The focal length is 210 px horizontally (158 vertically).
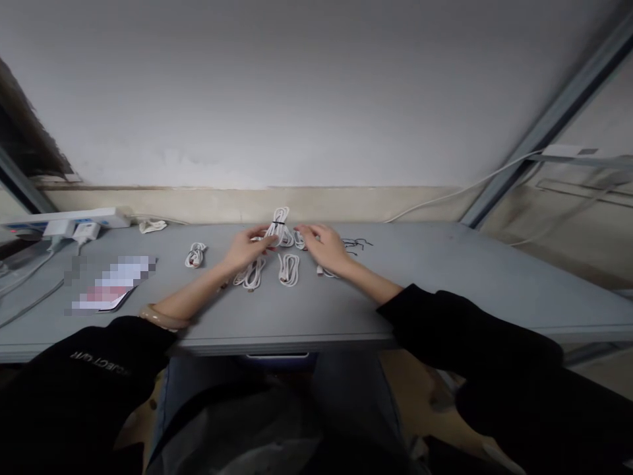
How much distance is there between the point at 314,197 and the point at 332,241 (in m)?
0.278

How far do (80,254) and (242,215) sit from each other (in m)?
0.371

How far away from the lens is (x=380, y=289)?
303 millimetres

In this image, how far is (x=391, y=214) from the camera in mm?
662

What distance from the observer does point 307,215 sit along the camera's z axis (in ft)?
1.984

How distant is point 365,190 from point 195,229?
472mm

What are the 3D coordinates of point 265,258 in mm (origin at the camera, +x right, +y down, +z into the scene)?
(-100, 54, 400)

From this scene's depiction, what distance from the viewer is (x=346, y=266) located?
317mm

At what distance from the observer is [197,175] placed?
443 mm

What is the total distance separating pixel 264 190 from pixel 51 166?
493 millimetres

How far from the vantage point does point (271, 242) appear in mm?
354

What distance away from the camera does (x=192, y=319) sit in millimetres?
250

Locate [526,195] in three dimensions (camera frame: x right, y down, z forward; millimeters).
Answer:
(542, -147, 691)

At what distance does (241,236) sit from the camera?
1.056ft

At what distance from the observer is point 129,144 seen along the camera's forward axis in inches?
14.82

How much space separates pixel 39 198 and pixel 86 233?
0.551 feet

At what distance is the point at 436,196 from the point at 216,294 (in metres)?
0.631

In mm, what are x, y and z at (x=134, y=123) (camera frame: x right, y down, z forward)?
(-379, -320, 367)
